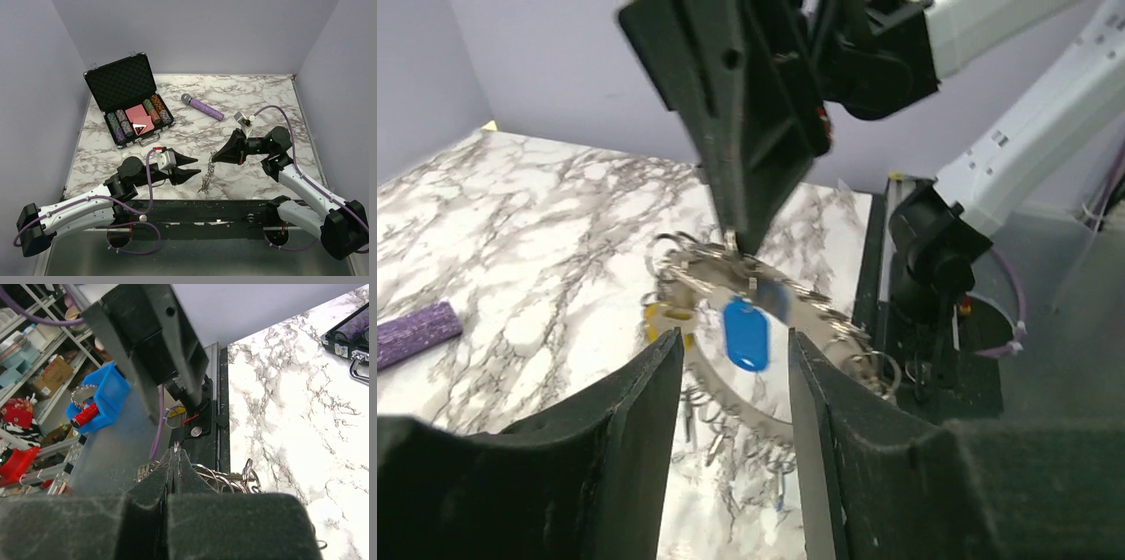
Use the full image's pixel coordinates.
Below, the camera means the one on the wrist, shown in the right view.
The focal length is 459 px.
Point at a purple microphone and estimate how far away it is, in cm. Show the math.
Position in the image: (412, 332)
Edge pixels: (406, 315), (421, 350)
Span in the image = sqrt((421 - 406)^2 + (350 - 315)^2) = 38 px
Actual span: about 3.7 cm
Depth = focal length * actual span / span in the image = 459 * 3.7 / 38 = 44.7 cm
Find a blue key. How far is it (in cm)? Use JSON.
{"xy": [746, 335], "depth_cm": 19.8}
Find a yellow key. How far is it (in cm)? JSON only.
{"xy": [661, 316], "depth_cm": 21.6}
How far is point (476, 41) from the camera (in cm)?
76.9
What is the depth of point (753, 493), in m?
0.366
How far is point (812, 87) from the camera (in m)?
0.217
